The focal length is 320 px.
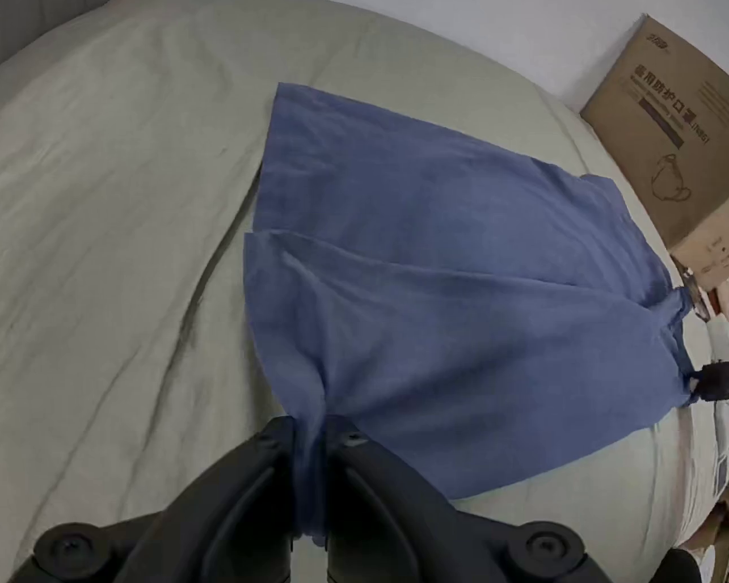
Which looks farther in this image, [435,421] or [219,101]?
[219,101]

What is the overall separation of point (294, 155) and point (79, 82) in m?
0.298

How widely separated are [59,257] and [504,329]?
318mm

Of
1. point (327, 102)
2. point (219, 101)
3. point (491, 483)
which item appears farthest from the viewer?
point (327, 102)

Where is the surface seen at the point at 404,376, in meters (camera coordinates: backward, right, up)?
(-0.192, 0.025, -0.051)

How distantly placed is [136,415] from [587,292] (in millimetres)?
390

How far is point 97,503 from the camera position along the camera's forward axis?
96 mm

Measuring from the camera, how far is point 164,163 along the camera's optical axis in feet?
0.657

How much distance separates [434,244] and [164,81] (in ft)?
1.064

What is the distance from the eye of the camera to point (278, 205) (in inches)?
8.38

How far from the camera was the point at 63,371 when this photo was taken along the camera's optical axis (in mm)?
117

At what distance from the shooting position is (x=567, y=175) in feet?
1.298

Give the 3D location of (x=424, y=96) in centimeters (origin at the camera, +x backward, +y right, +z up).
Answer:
(-39.5, 9.2, 26.8)

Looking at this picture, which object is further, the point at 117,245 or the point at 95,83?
the point at 95,83

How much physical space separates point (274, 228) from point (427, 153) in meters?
0.189

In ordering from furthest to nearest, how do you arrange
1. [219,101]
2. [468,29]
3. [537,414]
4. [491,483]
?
[468,29], [219,101], [537,414], [491,483]

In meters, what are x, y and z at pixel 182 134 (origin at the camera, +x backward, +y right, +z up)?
(-0.220, -0.147, 0.134)

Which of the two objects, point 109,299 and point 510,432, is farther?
point 510,432

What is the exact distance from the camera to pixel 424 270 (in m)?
0.228

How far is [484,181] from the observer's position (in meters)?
0.316

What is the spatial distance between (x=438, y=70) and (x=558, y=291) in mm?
452

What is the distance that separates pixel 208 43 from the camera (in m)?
0.319

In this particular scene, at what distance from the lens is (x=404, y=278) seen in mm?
220
